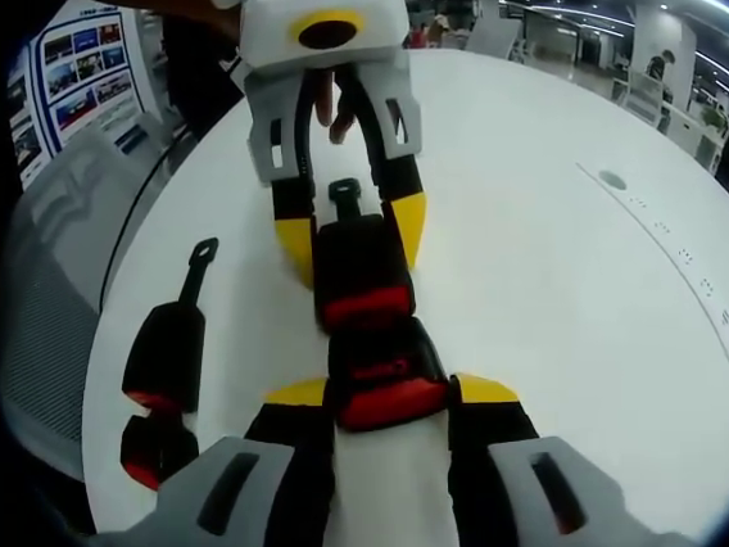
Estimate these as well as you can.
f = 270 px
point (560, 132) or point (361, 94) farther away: Point (560, 132).
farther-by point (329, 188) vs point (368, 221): 6.6 cm.
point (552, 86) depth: 47.3 cm.
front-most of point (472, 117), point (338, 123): Point (338, 123).
